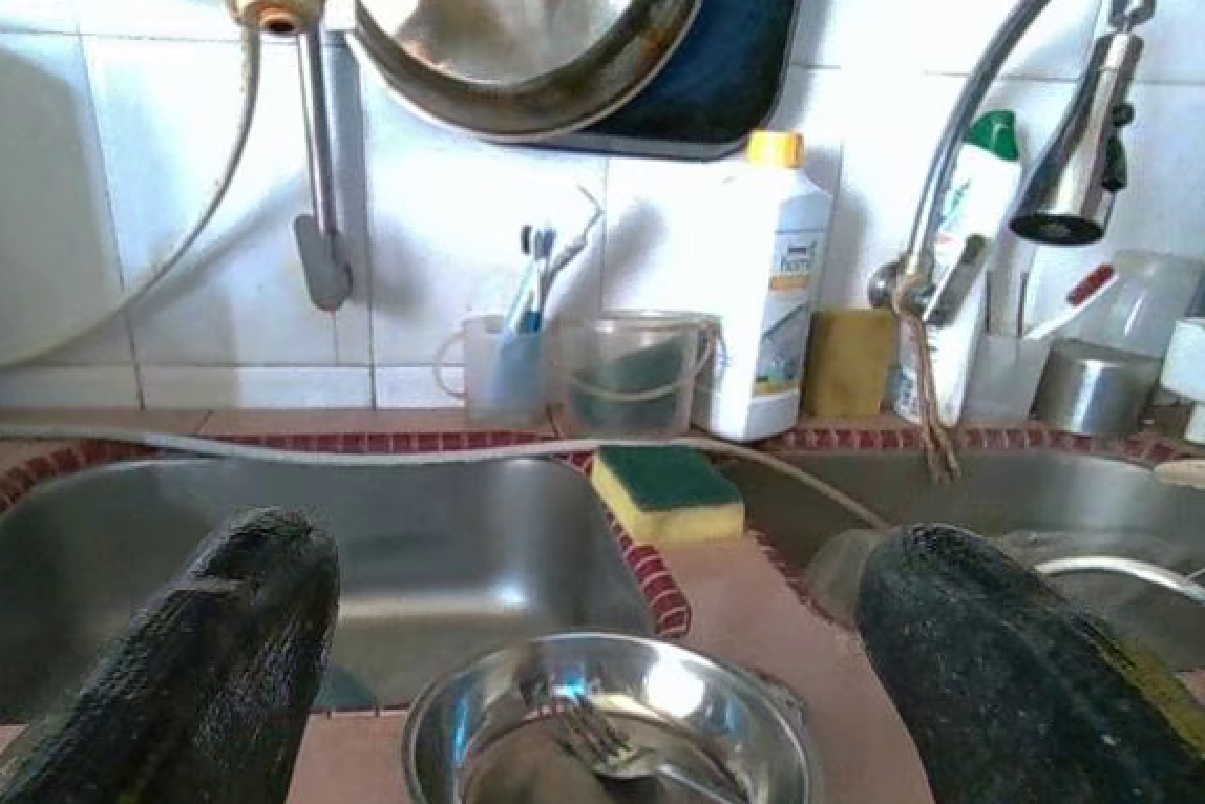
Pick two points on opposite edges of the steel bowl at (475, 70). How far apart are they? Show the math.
Real size ≈ 19.4 cm
Endpoints: (376, 70), (658, 70)
Size in pixels = 658 - 376 = 282 px
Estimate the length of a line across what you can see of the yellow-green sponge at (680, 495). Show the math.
Real size ≈ 8.5 cm
Endpoints: (601, 495), (740, 495)
Size in pixels = 740 - 601 = 139 px
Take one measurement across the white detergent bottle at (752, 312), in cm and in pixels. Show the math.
Real size ≈ 22.1 cm
Endpoints: (731, 439), (782, 133)
Size in pixels = √((782 - 731)² + (439 - 133)²) = 310 px
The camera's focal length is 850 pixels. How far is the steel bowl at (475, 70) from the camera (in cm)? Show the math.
Depth = focal length · real size / size in pixels = 850 · 19.4 / 282 = 58.5 cm
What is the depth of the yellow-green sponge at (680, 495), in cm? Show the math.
Depth = focal length · real size / size in pixels = 850 · 8.5 / 139 = 52.0 cm
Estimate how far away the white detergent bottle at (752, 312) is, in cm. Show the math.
Depth = focal length · real size / size in pixels = 850 · 22.1 / 310 = 60.6 cm
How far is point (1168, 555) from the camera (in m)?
0.651
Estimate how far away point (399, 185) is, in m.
0.637
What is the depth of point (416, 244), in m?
0.656
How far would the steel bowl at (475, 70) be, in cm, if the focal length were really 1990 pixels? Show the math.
Depth = focal length · real size / size in pixels = 1990 · 19.4 / 282 = 136.9 cm
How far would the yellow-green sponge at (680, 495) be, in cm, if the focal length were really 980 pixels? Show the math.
Depth = focal length · real size / size in pixels = 980 · 8.5 / 139 = 59.9 cm
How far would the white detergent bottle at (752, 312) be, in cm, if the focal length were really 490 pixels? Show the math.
Depth = focal length · real size / size in pixels = 490 · 22.1 / 310 = 34.9 cm
